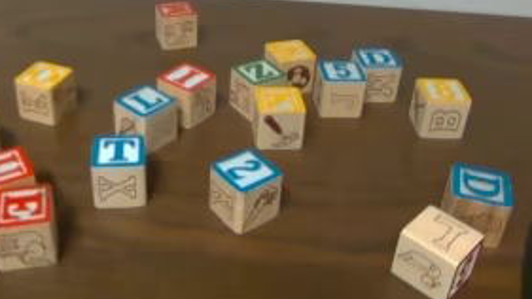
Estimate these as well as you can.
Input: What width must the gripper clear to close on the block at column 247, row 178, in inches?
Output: Around 1.5 inches across.
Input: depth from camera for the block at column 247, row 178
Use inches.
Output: It's roughly 13.1 inches from the lens.
